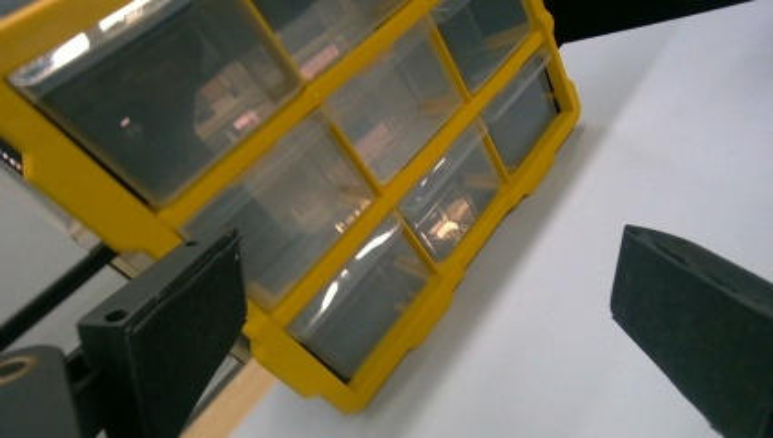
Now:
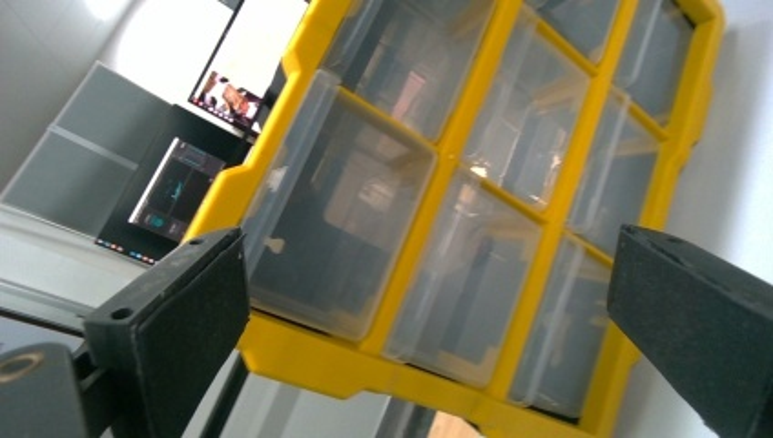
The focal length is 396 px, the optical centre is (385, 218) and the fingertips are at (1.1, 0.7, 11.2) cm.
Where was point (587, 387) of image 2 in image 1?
[365, 359]
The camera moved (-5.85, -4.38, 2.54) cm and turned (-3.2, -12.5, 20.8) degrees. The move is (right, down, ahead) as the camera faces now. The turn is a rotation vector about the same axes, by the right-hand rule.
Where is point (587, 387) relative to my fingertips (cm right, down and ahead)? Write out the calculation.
Match in image 1: (365, 359)
Lens distortion: small
Without the rotation = (365, 359) rotated by (3.2, 12.5, -20.8) degrees = (498, 321)
Parallax in x = 498 - 587 = -89 px
Pixels from centre = 498 - 385 = 113 px
Depth = (focal length * move right - pixels from centre * move ahead) / parallax = (396 * (-5.85) - 113 * 2.54) / (-89) = (-2316.6 - 287.02) / (-89) = -2603.62 / (-89) = 29.3 cm
Right of the camera: about 15.1 cm
Down from the camera: about 12.7 cm
Offset = (right, down, depth) - fingertips = (15.1, 12.7, 29.3) - (1.1, 0.7, 11.2) = (14.0, 12.0, 18.1) cm
Between the fingers? no
